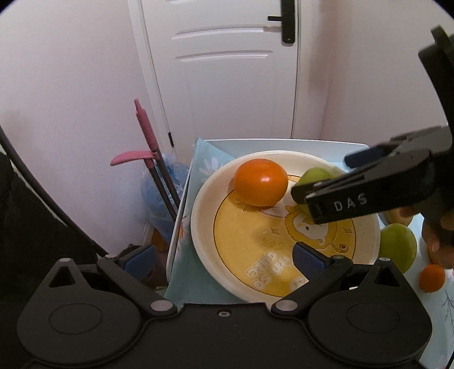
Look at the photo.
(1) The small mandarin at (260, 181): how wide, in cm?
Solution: 5.9 cm.
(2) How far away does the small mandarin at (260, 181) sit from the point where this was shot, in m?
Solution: 0.211 m.
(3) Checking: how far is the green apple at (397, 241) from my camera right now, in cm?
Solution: 15.0 cm.
